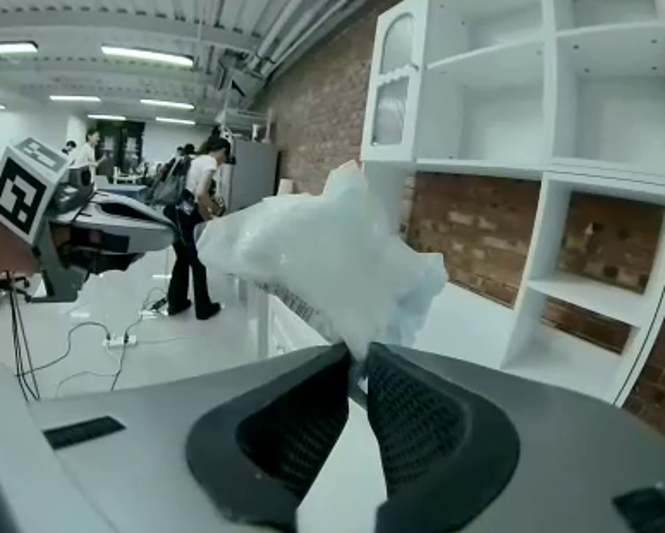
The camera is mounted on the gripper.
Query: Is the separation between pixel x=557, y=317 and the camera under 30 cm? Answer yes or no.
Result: no
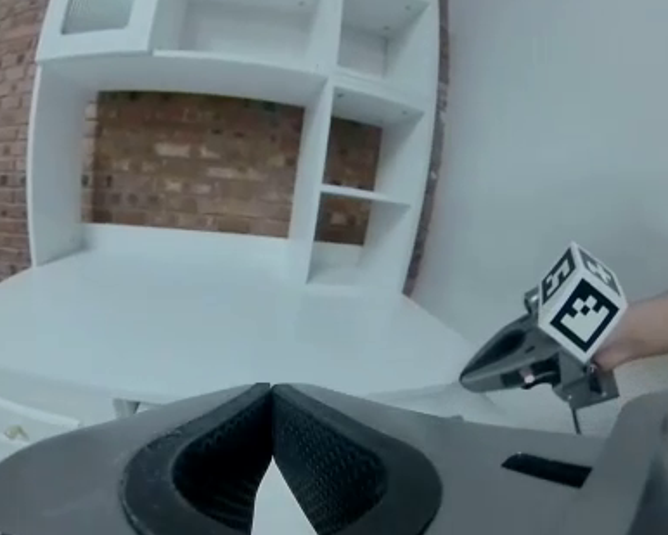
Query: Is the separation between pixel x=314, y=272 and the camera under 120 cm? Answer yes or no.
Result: yes
